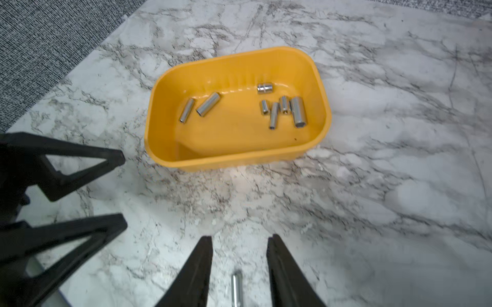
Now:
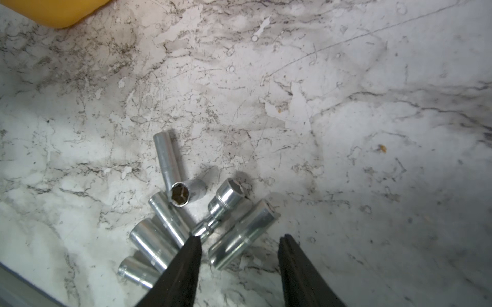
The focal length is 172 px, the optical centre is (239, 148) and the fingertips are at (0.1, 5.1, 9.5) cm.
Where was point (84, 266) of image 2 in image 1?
out of view
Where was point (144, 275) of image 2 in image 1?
out of view
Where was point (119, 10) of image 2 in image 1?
[223, 173]
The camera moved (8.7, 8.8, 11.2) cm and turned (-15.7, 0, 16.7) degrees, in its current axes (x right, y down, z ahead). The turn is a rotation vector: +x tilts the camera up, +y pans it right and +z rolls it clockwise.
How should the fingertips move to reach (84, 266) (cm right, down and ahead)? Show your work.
In image 1: out of view, so can't triangulate
Estimated depth ≈ 14.1 cm
Right of the camera ≈ -12.7 cm
Down from the camera ≈ 9.1 cm
Offset = (right, down, depth) − fingertips = (-12.7, 9.1, 14.1) − (0.1, 5.1, 9.5) = (-12.8, 4.0, 4.6) cm
Would the fingertips close on that exact spot? no
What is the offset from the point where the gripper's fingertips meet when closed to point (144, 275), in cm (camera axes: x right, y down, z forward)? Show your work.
In image 1: out of view, so can't triangulate
Estimated depth ≈ 12.0 cm
Right of the camera ≈ -6.6 cm
Down from the camera ≈ 8.3 cm
Offset = (right, down, depth) − fingertips = (-6.6, 8.3, 12.0) − (0.1, 5.1, 9.5) = (-6.7, 3.2, 2.5) cm
Would the fingertips close on that exact spot? no
